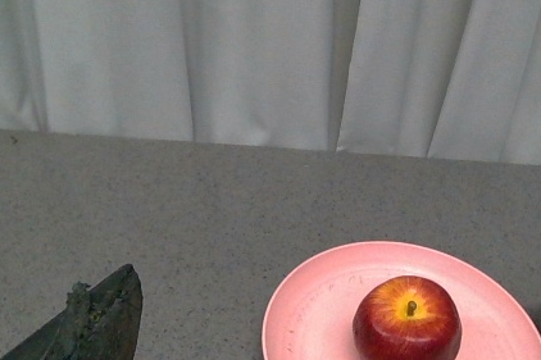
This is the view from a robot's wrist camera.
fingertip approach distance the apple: 0.19 m
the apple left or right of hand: Right
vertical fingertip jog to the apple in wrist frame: Down by 0.20 m
